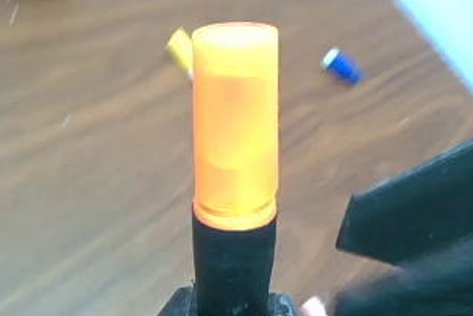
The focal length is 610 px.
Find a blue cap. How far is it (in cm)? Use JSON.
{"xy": [339, 64], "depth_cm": 59.4}
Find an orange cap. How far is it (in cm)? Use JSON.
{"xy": [234, 124], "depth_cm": 10.4}
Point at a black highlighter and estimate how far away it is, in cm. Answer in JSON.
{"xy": [234, 296], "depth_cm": 11.5}
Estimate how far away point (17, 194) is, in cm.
38.7
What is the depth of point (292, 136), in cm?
53.0
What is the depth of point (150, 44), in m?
0.505
